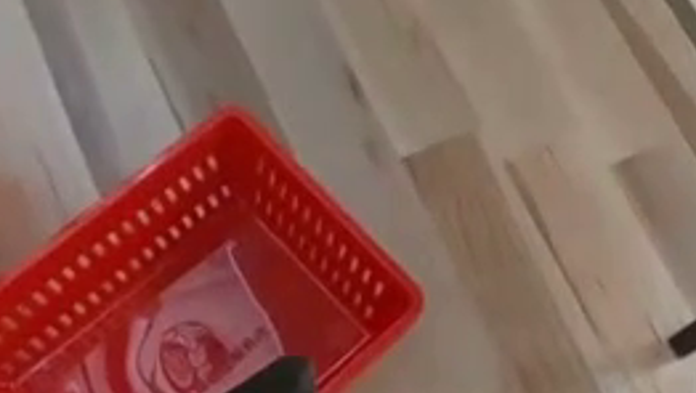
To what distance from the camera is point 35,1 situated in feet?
1.49

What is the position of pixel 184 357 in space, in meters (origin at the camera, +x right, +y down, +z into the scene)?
(-0.070, 0.070, 0.383)

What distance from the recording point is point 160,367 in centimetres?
38.0

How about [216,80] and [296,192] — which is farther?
[216,80]

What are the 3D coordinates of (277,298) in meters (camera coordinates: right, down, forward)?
(-0.031, 0.046, 0.393)

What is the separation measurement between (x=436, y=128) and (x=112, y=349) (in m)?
0.18

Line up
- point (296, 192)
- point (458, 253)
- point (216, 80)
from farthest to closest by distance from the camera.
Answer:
point (216, 80)
point (458, 253)
point (296, 192)

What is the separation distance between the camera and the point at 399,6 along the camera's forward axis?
453 millimetres

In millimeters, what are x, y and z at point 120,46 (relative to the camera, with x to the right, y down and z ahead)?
(-110, -73, 443)

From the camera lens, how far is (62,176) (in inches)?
16.38

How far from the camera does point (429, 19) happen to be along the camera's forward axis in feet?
1.48

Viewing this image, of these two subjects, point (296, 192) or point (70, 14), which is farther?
point (70, 14)

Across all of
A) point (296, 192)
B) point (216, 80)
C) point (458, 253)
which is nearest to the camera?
point (296, 192)

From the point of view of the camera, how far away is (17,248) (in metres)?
0.40

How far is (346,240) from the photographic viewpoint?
1.125ft

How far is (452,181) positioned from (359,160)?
0.05 m

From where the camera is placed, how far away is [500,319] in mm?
389

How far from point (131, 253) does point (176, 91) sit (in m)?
0.10

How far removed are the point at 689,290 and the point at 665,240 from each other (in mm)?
27

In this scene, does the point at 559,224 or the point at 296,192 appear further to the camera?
the point at 559,224

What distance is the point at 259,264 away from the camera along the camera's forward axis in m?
0.40

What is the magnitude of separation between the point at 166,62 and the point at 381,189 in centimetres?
12.5

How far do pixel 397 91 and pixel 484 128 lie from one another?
0.05 meters
